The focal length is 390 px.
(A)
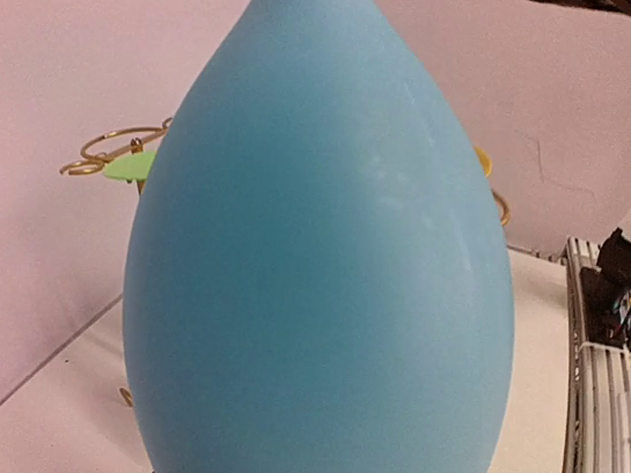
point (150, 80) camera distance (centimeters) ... 57.9
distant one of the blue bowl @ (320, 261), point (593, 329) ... point (593, 329)
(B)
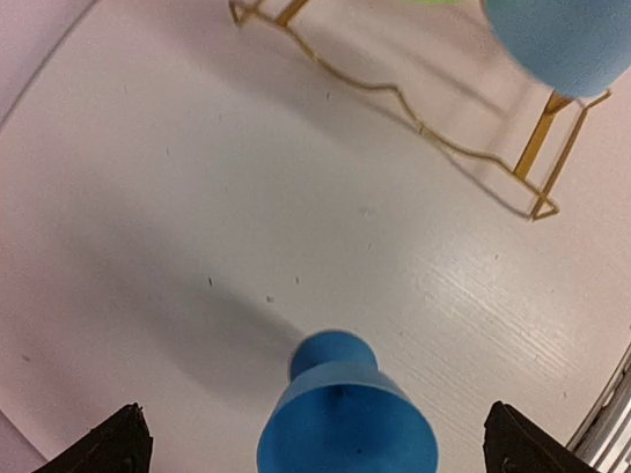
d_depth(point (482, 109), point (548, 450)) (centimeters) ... 27.0
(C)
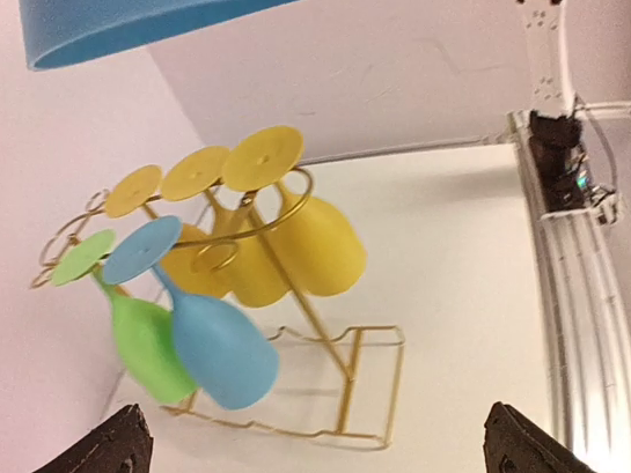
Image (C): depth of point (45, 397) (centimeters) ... 52.5
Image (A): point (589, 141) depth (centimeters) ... 61.7
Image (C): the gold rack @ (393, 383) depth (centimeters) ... 49.0
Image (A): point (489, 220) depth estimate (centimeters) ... 6.3
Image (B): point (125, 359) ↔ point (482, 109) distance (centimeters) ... 40.9
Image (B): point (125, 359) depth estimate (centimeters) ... 32.7
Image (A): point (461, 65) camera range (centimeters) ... 66.0
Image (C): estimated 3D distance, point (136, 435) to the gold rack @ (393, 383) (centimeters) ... 45.2
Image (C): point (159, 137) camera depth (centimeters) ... 84.3
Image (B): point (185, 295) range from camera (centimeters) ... 33.0
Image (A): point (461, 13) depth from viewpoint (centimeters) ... 60.8
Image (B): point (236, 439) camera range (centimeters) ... 32.2
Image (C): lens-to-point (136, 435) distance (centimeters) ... 8.7
